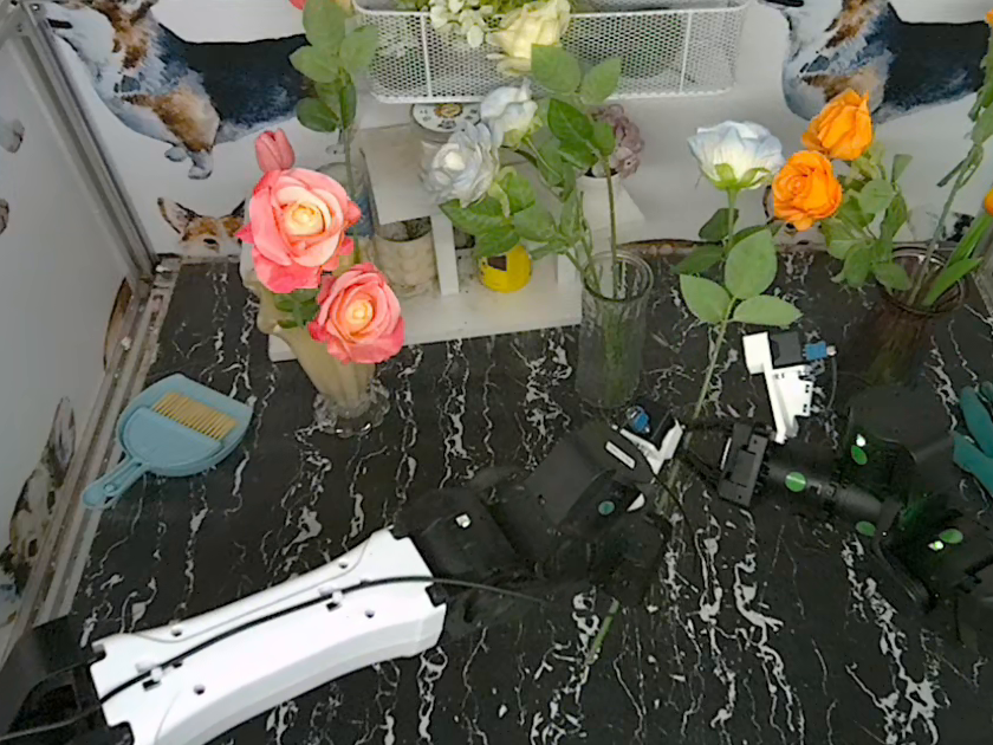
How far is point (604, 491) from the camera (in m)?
0.56
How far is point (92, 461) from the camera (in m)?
1.08
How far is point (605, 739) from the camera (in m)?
0.83
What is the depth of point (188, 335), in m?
1.16
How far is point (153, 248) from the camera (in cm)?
125.6
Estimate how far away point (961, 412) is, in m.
1.06
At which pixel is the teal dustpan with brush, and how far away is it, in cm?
(175, 426), 104.6 cm
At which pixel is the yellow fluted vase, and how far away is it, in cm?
(349, 403), 104.0 cm
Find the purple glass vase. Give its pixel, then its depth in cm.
(903, 316), 91.8 cm
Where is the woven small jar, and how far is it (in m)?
(406, 250), 1.136 m
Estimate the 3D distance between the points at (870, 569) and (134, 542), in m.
0.76
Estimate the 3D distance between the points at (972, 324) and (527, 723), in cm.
77.2
